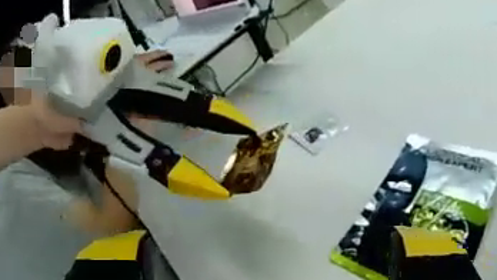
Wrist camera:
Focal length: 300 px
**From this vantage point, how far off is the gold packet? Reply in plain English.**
I'd say 232 millimeters.

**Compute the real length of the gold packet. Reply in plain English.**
That's around 54 millimeters.

